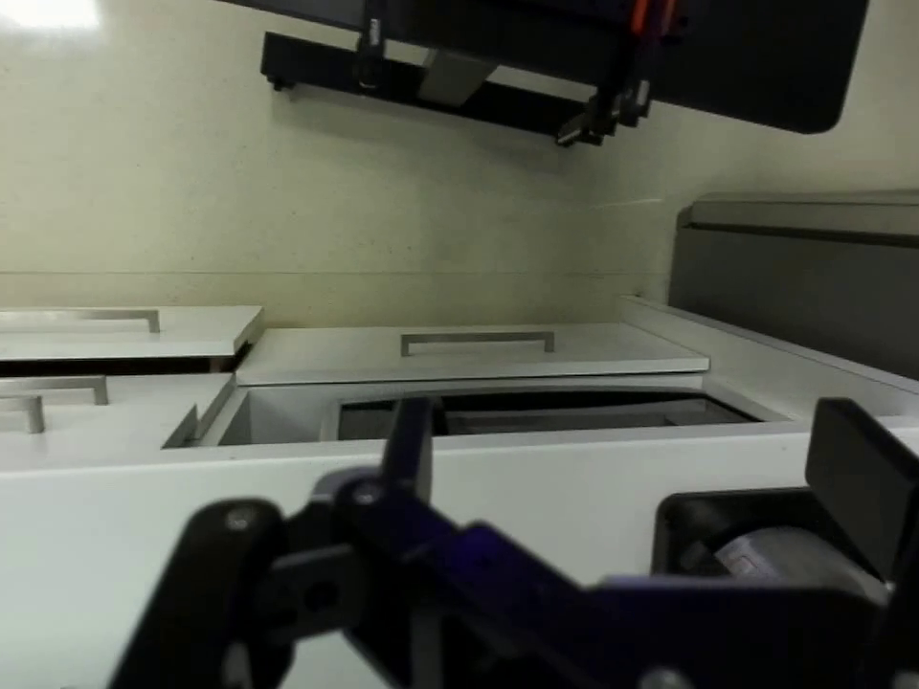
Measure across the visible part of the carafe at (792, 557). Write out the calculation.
Actual size ≈ 11.4 cm
Edge pixels: (724, 545), (866, 571)
Size in the image = √((866 - 724)² + (571 - 545)²) = 144 px
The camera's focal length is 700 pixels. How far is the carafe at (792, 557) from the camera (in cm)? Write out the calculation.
Depth = focal length · actual size / size in the image = 700 · 11.4 / 144 = 55.4 cm
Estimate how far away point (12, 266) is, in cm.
129.5
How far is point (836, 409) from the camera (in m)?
0.150
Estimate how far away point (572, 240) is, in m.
1.491
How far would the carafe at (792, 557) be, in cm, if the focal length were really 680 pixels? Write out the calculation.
Depth = focal length · actual size / size in the image = 680 · 11.4 / 144 = 53.8 cm
